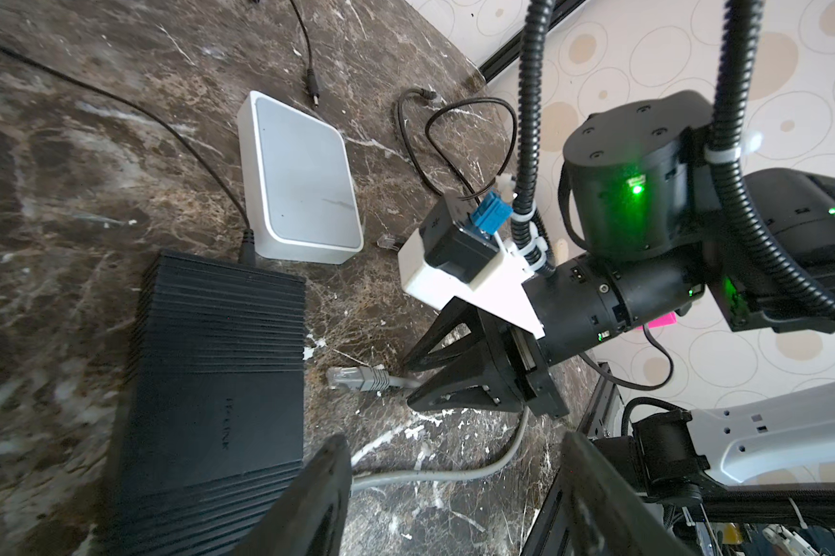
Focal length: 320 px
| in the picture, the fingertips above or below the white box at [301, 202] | below |
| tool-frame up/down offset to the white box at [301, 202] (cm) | 3.0 up |
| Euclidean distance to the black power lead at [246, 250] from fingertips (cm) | 15.3 |
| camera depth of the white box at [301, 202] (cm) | 20.8 |
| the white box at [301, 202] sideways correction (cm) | 9.6 to the left |
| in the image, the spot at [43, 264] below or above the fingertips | above |
